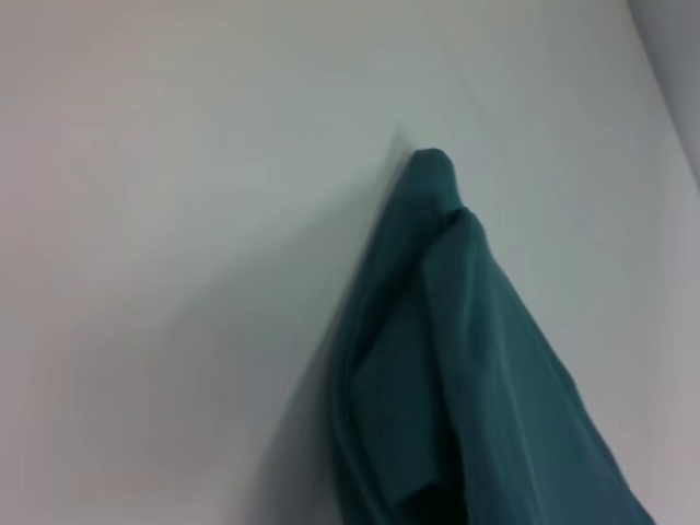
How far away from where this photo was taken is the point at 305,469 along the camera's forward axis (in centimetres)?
20.9

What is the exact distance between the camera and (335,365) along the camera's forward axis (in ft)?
0.76

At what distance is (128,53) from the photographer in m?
0.19

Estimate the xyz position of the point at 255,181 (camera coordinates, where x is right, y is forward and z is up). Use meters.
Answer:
(-0.029, 0.220, 0.029)

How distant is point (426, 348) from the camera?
0.25m

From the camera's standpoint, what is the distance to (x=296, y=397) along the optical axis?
213 mm

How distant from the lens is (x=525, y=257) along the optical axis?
39.8 cm

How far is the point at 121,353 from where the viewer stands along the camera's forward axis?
0.544 ft

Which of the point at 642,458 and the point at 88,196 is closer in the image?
the point at 88,196

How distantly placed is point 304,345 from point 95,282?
3.05 inches

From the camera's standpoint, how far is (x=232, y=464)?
0.610ft

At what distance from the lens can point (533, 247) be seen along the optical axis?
411mm

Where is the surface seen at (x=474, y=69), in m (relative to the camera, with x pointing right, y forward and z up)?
(0.079, 0.401, 0.119)

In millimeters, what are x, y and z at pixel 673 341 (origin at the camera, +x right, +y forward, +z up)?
(316, 644, -71)

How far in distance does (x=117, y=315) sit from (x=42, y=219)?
0.095ft

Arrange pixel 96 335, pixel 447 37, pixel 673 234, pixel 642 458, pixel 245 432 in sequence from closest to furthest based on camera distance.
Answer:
1. pixel 96 335
2. pixel 245 432
3. pixel 447 37
4. pixel 642 458
5. pixel 673 234

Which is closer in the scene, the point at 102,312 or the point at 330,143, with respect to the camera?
the point at 102,312

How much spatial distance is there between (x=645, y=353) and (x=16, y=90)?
530 millimetres

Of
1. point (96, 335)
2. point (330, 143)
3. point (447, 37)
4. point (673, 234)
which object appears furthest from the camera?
point (673, 234)

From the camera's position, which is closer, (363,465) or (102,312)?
(102,312)

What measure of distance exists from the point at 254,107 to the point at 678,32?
0.81 meters

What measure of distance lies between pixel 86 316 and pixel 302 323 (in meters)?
0.08

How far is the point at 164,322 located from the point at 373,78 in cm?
17.0
